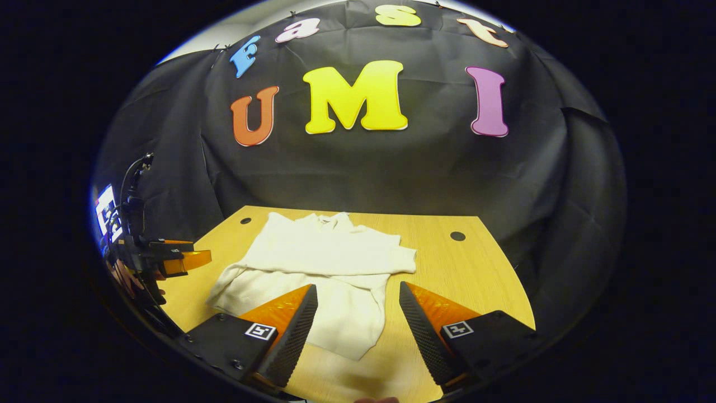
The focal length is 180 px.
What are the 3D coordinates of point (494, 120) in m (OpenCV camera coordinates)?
(0.474, -0.340, 0.418)

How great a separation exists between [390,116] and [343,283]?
0.57 metres

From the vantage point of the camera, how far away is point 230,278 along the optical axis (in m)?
0.34

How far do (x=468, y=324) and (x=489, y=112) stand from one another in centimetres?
68.5

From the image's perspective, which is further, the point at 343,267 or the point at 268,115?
the point at 268,115

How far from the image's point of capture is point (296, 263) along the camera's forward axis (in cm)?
45.6

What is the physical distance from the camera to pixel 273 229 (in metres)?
0.59

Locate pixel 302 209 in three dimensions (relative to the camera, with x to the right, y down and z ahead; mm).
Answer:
(-259, 18, 795)

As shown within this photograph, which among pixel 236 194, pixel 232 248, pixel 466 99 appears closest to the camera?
pixel 466 99

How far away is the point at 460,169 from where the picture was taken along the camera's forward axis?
1.812 feet

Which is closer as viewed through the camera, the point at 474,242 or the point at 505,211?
the point at 474,242

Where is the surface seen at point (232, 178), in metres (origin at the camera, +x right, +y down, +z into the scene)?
(-0.693, -0.174, 0.803)

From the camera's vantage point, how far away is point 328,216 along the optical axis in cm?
71.7

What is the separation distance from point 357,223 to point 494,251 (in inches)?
19.91

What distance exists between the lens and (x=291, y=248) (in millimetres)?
524

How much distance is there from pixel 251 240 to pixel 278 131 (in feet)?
1.64

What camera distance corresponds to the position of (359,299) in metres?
0.35

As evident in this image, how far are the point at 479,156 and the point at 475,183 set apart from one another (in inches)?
4.59

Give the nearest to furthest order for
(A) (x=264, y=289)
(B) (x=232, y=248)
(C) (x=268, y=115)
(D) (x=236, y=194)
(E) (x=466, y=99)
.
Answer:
(A) (x=264, y=289)
(E) (x=466, y=99)
(B) (x=232, y=248)
(C) (x=268, y=115)
(D) (x=236, y=194)

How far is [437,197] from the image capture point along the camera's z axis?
24.91 inches

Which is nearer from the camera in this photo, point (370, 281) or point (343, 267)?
point (370, 281)

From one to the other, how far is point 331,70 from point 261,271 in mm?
770

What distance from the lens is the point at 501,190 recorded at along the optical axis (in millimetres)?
540
